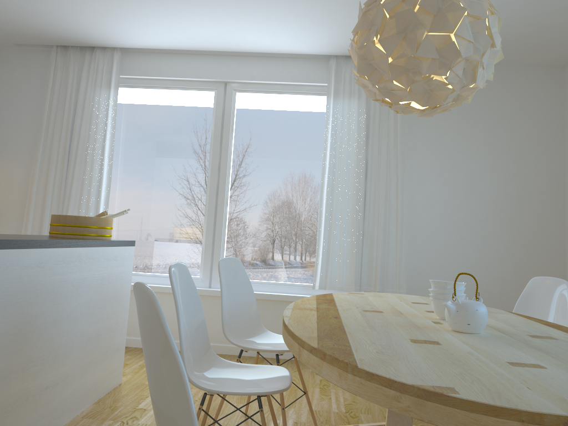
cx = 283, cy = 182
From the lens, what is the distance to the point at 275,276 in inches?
174

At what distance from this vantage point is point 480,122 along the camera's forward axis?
4.39 meters

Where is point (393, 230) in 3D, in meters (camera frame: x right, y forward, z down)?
(0.95, 4.25, 0.42)

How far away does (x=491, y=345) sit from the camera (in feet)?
5.09

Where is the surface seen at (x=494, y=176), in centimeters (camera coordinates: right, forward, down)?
(185, 432, -5)

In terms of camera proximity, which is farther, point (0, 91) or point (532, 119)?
point (0, 91)

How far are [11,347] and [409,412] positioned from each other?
1.74 metres

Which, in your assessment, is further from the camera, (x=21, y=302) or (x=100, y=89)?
(x=100, y=89)

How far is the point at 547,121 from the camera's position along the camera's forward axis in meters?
4.35

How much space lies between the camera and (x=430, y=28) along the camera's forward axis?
6.09 feet

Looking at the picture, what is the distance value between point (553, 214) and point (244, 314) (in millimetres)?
2975

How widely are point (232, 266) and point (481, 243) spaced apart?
248cm

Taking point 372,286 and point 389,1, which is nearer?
point 389,1

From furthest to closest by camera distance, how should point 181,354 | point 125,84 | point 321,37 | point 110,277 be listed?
point 125,84, point 321,37, point 110,277, point 181,354

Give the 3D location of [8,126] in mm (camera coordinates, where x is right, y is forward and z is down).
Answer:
(-2617, 4656, -529)

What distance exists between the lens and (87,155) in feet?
14.7

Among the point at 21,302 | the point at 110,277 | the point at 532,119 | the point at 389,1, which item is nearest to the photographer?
the point at 389,1

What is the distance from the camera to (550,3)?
130 inches

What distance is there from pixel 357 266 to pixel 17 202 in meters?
3.17

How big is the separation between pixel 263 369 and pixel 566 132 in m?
3.60

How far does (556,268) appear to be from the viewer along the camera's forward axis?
4.19m

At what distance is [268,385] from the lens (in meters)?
1.88

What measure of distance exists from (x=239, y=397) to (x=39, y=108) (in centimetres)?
328
